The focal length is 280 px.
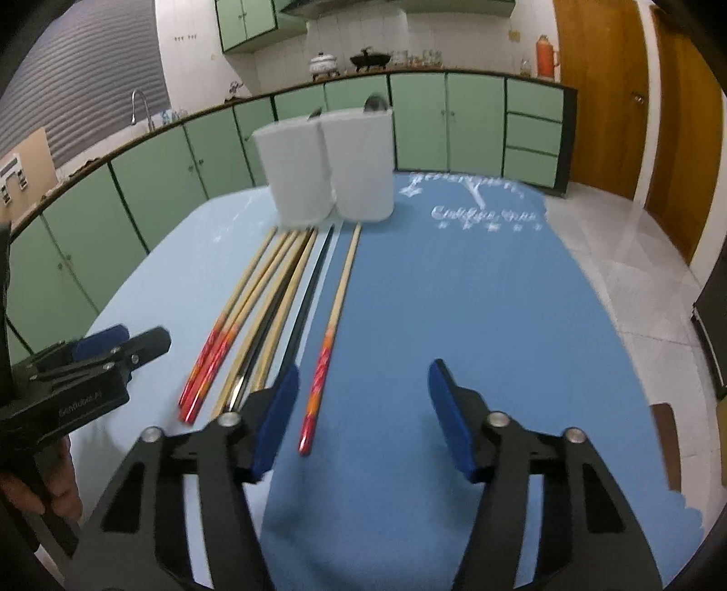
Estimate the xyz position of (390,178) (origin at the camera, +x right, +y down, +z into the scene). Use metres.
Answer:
(0.028, -0.129, 0.283)

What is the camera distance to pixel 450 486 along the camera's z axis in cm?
11.0

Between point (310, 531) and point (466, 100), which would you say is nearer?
point (310, 531)

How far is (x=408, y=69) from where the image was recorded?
127.6cm

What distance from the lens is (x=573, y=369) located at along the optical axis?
0.143 meters

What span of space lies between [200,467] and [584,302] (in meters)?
0.265

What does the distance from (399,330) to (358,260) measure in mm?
91

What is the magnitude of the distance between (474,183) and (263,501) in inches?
17.02

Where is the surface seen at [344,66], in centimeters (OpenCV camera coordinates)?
(-16.9, -192.3, 172.1)

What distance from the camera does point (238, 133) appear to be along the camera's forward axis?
1.516 m

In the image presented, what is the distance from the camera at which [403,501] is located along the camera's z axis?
0.353 feet

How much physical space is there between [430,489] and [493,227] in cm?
26.0

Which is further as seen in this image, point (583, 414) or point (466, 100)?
point (466, 100)

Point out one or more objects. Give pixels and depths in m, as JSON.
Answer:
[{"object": "lone red-tipped chopstick", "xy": [334, 318], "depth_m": 0.201}]

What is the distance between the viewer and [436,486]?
0.111 m

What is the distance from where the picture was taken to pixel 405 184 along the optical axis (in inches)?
14.94

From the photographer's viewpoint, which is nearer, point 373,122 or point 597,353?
point 597,353

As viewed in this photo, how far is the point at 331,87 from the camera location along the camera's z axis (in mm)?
1516
